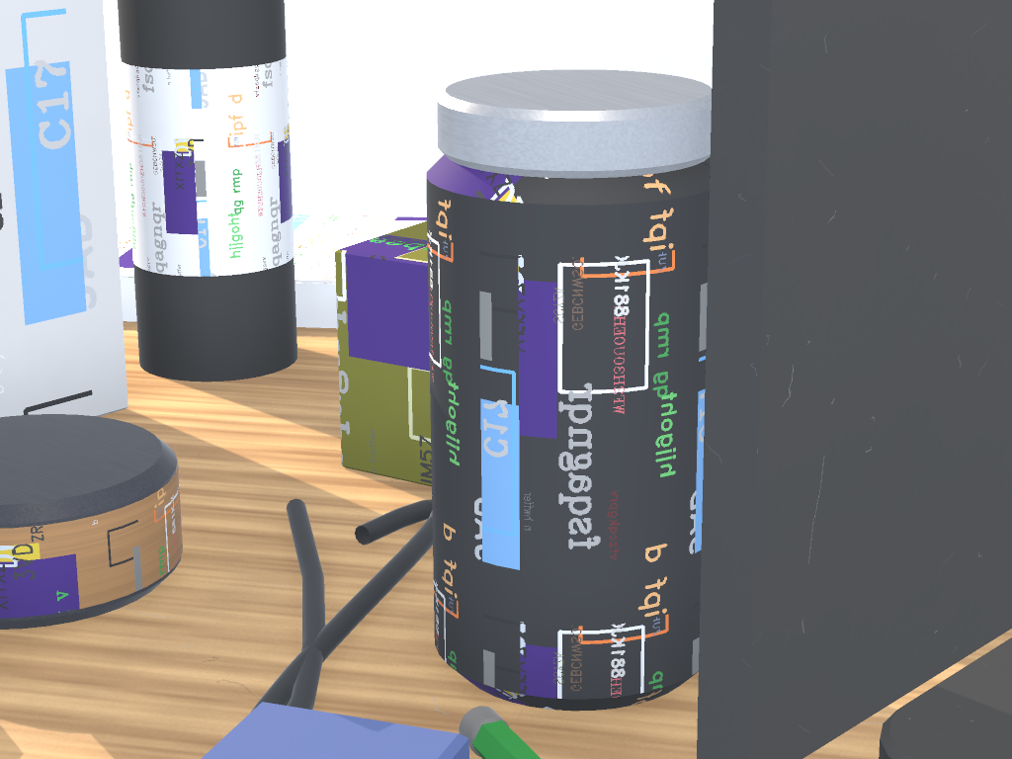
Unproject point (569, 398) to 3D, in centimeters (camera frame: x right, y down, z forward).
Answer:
(1.4, 0.4, 46.3)

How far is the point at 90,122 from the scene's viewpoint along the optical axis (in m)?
0.687

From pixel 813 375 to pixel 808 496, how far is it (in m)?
0.016

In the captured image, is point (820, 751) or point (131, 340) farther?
point (131, 340)

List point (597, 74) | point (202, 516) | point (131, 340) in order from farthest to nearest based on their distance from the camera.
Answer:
point (131, 340)
point (202, 516)
point (597, 74)

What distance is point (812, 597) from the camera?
26.1 centimetres

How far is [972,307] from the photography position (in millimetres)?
278

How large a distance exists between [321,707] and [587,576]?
74 mm

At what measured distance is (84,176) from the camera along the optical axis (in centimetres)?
69.0

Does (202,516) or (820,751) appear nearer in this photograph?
(820,751)

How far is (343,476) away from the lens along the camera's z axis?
654 mm

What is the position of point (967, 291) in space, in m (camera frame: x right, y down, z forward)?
(0.062, -0.012, 0.276)

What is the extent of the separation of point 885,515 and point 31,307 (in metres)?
0.465

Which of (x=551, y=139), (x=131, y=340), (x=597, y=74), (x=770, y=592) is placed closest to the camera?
(x=770, y=592)

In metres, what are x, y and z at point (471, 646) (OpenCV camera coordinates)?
(-0.008, 0.064, 0.493)

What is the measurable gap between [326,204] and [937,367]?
289.5 cm

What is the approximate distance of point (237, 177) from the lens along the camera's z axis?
0.735 m

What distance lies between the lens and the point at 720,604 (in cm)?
25.4

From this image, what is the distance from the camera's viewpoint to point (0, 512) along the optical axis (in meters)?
0.529

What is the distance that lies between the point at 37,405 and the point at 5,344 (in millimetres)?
26

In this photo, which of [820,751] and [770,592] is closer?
[770,592]

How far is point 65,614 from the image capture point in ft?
1.769

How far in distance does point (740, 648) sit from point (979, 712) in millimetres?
233
